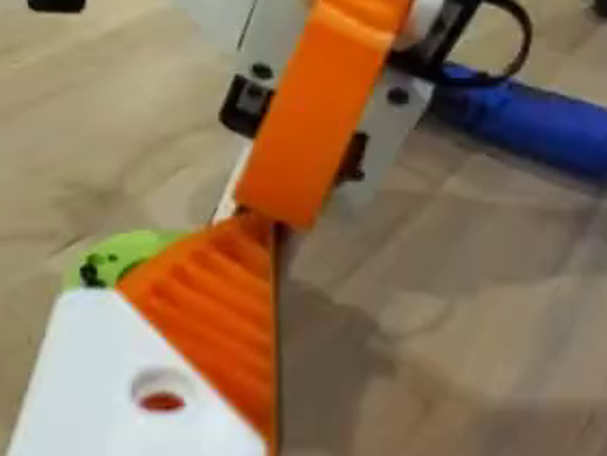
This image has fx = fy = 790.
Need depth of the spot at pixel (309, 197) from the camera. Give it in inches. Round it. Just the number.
7

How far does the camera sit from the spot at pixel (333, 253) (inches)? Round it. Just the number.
17

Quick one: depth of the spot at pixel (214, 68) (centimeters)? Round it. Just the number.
60

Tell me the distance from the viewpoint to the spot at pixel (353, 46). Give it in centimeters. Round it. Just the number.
16

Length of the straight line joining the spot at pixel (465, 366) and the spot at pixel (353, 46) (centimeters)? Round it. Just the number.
25

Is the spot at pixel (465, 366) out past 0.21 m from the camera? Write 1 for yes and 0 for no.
1

